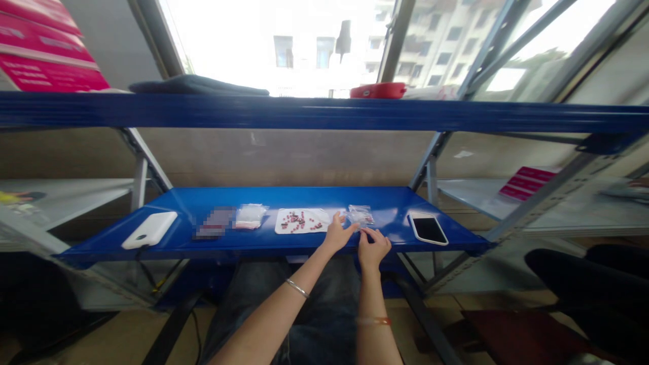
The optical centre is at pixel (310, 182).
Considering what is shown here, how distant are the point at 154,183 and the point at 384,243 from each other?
92.8 cm

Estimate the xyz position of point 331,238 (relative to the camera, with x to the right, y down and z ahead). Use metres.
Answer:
(0.049, 0.170, 0.373)

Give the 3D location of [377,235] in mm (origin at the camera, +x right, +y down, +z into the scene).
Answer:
(176, 180, 424)

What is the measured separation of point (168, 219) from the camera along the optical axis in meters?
0.49

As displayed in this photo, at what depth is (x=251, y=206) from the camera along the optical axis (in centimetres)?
55.0

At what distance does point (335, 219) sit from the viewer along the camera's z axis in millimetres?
430

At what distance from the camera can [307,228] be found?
0.49 metres

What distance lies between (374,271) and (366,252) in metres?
0.05

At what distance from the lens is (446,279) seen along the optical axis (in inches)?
24.06

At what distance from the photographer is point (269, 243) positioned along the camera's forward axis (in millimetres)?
457

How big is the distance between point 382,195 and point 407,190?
5.33 inches

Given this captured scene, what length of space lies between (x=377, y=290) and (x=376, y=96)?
467mm

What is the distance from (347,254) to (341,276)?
12.8cm

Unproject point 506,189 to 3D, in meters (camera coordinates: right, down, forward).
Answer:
(0.736, 0.027, 0.606)

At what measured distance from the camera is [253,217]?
1.684 feet

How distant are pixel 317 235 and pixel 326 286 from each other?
6.72 inches

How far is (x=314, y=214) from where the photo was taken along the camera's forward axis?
556mm

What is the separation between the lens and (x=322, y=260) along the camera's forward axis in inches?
13.19
